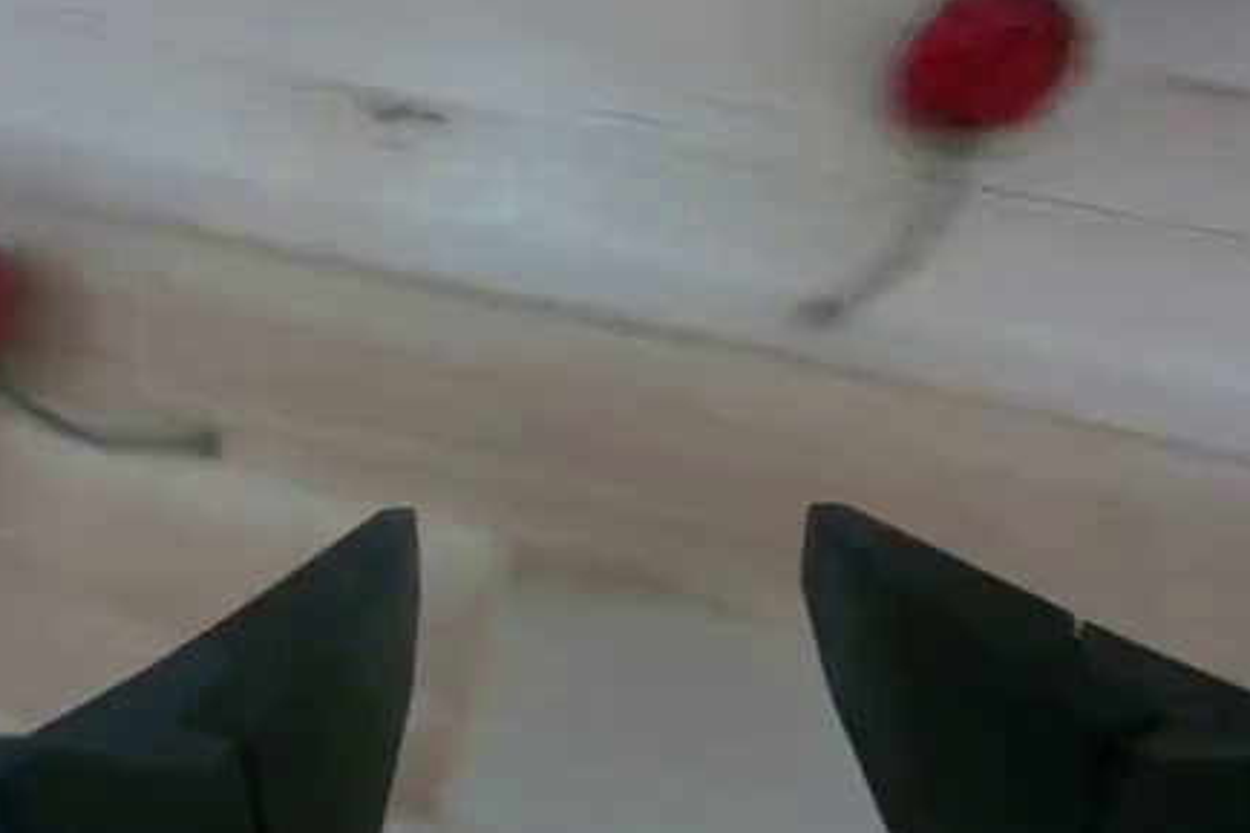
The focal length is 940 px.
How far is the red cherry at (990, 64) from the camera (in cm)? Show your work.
Actual size: about 2.0 cm
Edge pixels: (936, 10), (1036, 110)
Size in pixels = sqrt((1036 - 936)^2 + (110 - 10)^2) = 141 px
Distance = focal length * actual size / size in pixels = 940 * 2.0 / 141 = 13.3 cm
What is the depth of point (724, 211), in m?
0.139
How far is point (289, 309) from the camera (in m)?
0.141
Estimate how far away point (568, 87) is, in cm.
14.1
